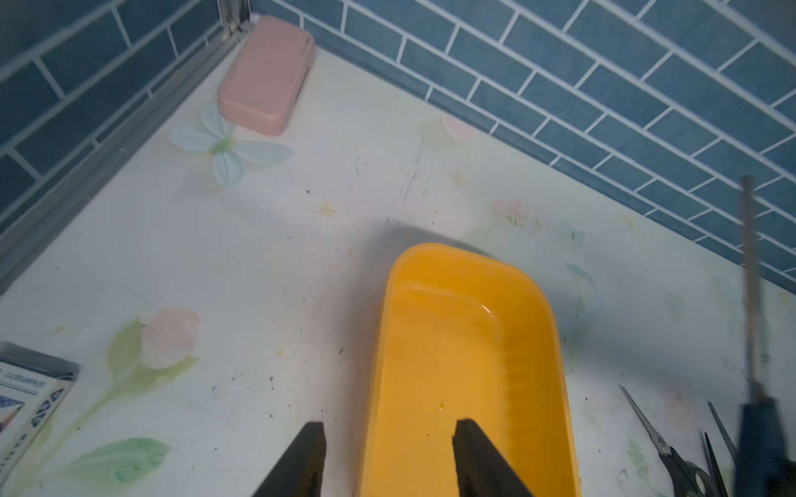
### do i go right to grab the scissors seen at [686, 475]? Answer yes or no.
Yes

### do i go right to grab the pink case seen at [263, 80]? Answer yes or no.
No

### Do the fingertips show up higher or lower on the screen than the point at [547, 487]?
Higher

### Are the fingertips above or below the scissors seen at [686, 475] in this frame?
Above

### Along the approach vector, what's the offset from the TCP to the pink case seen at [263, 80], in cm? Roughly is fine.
32

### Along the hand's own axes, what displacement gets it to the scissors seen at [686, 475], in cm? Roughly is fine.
right 33; down 25; forward 11

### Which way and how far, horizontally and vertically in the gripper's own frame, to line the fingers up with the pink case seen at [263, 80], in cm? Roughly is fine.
left 15; up 12

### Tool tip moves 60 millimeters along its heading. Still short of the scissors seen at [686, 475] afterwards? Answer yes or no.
Yes

